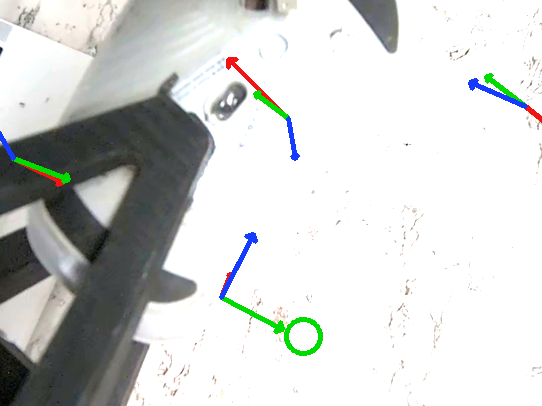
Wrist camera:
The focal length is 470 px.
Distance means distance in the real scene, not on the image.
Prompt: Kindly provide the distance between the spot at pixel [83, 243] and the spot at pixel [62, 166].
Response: around 0.6 inches

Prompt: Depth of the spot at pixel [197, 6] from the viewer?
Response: around 4.3 inches

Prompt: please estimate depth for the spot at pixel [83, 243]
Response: around 3.8 inches

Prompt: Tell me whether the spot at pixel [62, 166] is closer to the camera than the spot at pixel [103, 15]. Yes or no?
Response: yes

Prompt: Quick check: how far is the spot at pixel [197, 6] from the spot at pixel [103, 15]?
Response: around 8.5 inches

